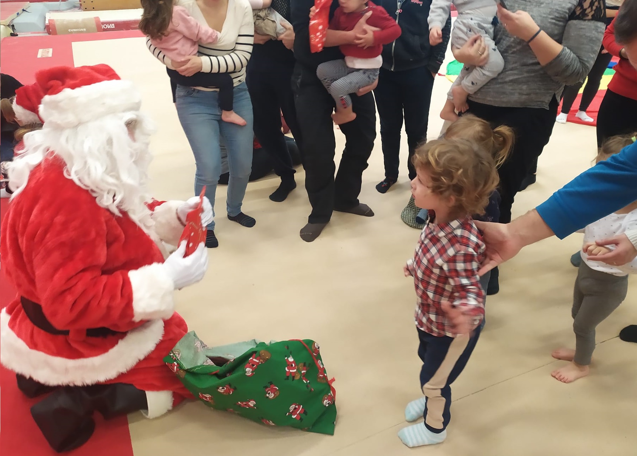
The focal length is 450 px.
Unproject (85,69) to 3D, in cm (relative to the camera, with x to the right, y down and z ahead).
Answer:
(-67, -45, 130)

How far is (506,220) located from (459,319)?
1.18 metres

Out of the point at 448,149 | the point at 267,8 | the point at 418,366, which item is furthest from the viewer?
the point at 267,8

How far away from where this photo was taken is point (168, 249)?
164 centimetres

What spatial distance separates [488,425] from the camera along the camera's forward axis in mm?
1606

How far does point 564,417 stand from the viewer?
1.63 metres

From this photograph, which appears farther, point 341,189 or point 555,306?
point 341,189

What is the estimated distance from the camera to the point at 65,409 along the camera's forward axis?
4.84 feet

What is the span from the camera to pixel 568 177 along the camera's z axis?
317cm

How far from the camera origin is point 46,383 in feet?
4.85

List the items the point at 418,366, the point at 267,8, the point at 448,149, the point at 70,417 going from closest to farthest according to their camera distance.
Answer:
the point at 448,149 < the point at 70,417 < the point at 418,366 < the point at 267,8

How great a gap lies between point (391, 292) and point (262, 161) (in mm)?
1462

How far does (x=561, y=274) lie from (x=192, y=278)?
1881 millimetres

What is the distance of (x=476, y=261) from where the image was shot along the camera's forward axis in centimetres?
122

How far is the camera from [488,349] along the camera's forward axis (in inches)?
74.8

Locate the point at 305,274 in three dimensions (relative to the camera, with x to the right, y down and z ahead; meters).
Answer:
(-0.07, 0.24, 2.34)

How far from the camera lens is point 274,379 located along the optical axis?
148 centimetres

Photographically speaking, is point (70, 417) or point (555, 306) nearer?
point (70, 417)

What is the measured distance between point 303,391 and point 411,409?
0.41m

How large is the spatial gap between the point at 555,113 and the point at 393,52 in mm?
946

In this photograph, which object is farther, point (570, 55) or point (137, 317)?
point (570, 55)

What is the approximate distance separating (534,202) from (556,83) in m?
1.25

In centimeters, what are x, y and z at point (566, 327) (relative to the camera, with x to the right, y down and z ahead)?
(110, 44, 200)
